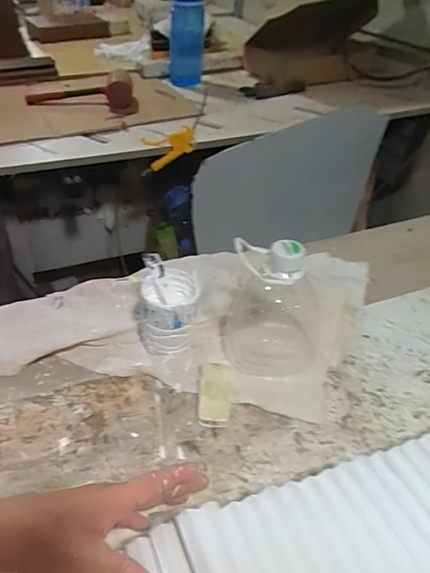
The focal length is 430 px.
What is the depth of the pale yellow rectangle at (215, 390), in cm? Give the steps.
Endpoints: (217, 363), (214, 426)
Physical size ≈ 6.7 cm
Size in the image = √((217 - 214)² + (426 - 363)²) = 63 px
Distance = focal length · physical size / size in the image = 430 · 6.7 / 63 = 45.7 cm
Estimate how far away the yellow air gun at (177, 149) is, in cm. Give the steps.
Endpoints: (144, 144), (193, 128)
Physical size ≈ 12.2 cm
Size in the image = √((193 - 144)² + (144 - 128)²) = 52 px
Distance = focal length · physical size / size in the image = 430 · 12.2 / 52 = 100.9 cm
